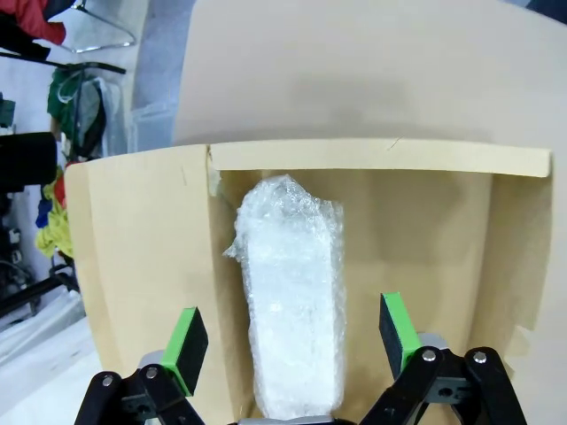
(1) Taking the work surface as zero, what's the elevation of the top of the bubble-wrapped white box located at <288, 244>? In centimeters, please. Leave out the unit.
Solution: 8.5
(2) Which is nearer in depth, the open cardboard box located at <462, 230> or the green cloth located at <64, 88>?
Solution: open cardboard box
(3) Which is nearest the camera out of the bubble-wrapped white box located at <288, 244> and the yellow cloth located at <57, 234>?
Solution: bubble-wrapped white box
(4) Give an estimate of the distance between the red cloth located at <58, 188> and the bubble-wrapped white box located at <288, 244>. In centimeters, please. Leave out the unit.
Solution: 141.4
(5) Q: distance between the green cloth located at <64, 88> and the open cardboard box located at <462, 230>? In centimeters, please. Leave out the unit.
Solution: 152.5
